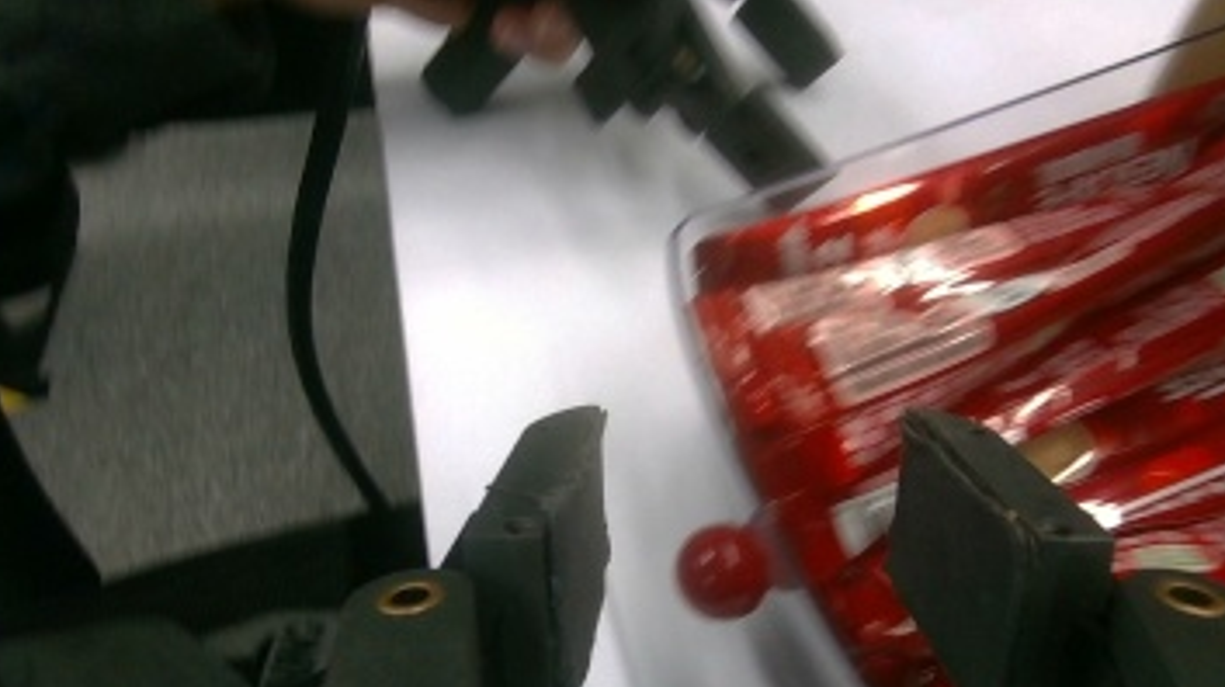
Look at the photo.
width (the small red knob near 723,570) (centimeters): 1.6
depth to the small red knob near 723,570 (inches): 5.1
